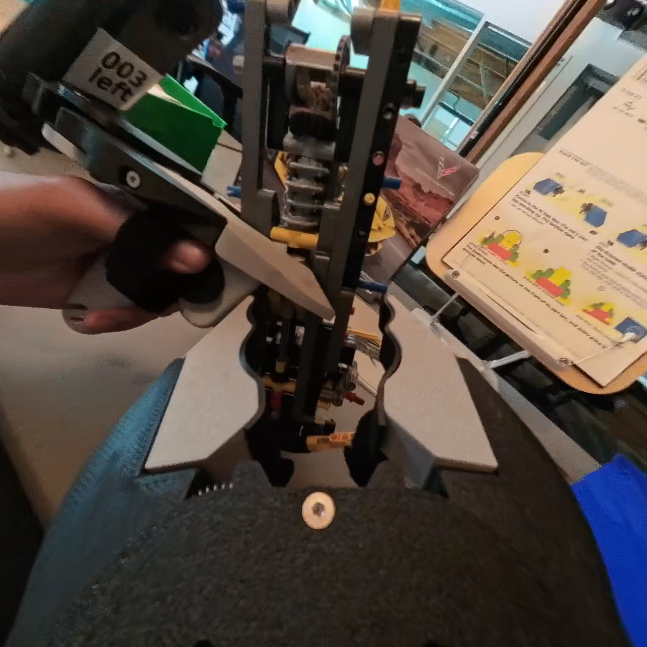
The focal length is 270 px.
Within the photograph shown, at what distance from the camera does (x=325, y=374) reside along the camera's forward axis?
0.163 m

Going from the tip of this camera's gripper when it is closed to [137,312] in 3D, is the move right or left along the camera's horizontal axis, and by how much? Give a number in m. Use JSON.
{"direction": "left", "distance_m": 0.106}

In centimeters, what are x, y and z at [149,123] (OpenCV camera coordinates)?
(-26.5, -30.6, 41.4)

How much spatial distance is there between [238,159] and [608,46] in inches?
153.68

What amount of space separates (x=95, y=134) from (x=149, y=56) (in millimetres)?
70

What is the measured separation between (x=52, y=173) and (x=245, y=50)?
365 mm

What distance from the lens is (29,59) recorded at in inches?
4.53

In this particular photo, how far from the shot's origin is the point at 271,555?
0.044 m

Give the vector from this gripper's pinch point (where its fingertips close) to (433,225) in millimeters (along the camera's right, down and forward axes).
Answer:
(176, -141, 280)

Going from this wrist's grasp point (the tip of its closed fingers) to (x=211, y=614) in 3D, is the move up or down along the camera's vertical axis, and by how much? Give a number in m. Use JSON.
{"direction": "down", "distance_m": 0.057}

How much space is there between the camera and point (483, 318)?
2258mm

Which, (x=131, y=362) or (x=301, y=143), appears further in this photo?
(x=131, y=362)

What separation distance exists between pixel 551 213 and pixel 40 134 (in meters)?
0.562

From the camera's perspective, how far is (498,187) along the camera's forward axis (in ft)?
1.431

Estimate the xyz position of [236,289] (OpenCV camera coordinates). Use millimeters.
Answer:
(-43, -17, 134)

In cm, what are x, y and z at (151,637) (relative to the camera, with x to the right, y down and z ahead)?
(-2.3, 4.3, 3.7)

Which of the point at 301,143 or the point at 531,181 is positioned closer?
the point at 301,143

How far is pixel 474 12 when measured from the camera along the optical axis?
292.8cm

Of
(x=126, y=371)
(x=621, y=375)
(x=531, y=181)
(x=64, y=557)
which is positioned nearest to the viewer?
(x=64, y=557)

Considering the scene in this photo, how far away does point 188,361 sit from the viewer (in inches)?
3.54

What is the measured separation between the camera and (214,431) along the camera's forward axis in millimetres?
68

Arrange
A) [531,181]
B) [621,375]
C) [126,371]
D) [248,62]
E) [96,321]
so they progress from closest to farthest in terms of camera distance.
[248,62]
[96,321]
[126,371]
[621,375]
[531,181]

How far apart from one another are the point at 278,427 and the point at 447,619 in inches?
5.68

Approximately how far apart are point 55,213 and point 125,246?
33mm

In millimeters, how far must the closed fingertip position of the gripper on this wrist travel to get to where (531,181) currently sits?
469

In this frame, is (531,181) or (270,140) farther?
(531,181)

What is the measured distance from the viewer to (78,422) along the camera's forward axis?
0.549ft
